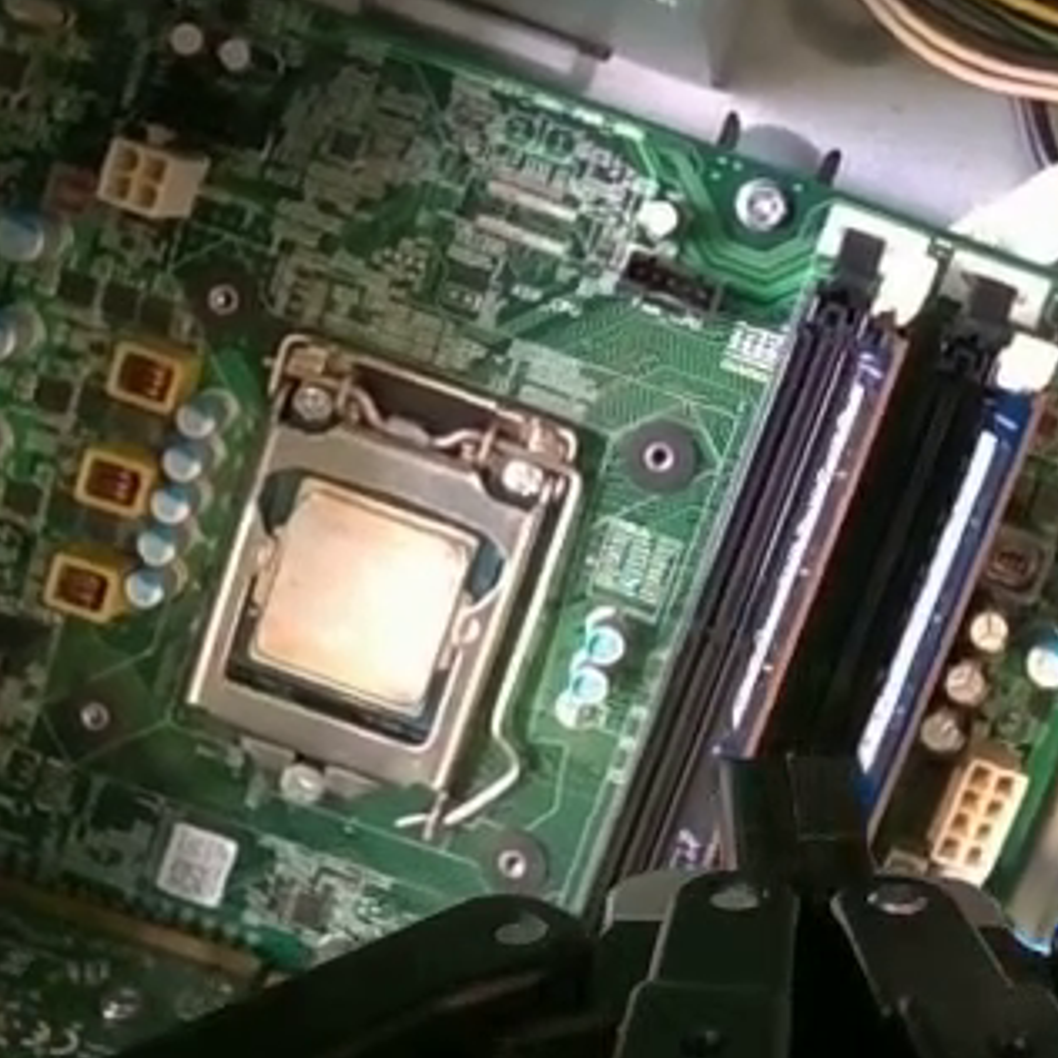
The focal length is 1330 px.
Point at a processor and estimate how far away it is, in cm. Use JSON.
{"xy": [363, 600], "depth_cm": 21.5}
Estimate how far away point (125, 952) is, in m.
0.216
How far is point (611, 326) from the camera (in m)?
0.213
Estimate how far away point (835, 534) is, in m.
0.181
